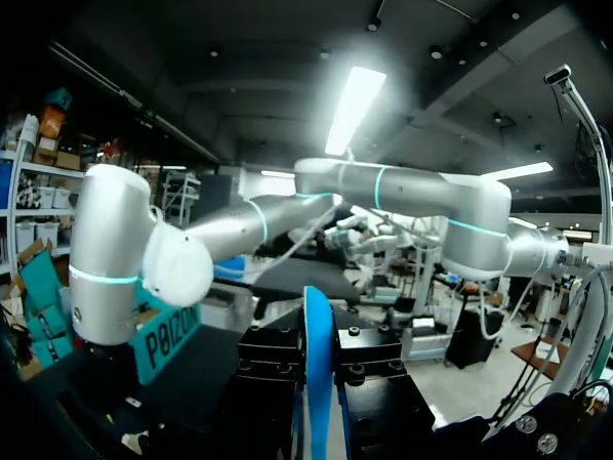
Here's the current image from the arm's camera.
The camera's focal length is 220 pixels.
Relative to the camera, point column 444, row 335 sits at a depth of 62.1in.
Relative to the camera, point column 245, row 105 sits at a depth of 150.4in.
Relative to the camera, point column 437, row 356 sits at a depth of 60.9in.
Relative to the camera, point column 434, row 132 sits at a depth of 128.0in.
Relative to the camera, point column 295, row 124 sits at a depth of 179.1in.
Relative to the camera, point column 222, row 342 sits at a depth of 24.6in.
